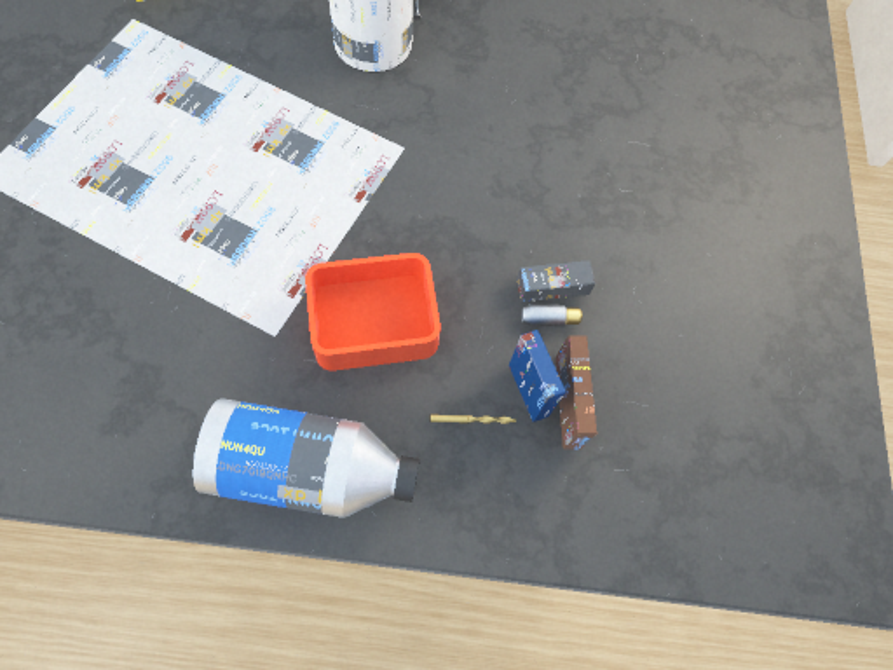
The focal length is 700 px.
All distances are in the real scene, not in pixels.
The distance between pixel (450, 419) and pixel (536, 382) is 7.5 centimetres.
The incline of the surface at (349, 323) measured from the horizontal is 0 degrees.
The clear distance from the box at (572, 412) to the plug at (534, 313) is 2.4 centimetres.
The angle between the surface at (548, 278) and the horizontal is 2 degrees.
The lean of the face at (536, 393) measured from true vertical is 0 degrees.
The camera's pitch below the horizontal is 67 degrees.
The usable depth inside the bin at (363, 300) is 3.0 centimetres.
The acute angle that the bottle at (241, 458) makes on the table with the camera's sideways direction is 9 degrees.
